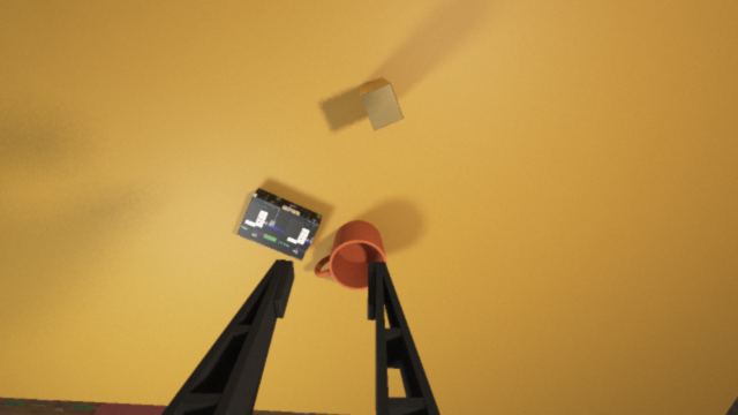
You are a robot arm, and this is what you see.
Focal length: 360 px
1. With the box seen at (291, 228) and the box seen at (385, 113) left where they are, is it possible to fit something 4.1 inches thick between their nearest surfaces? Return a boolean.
True
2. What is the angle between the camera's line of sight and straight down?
About 22°
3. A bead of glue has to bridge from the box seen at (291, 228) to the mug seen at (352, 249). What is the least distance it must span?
About 0.9 inches
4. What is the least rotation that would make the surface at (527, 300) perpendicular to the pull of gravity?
About 0°
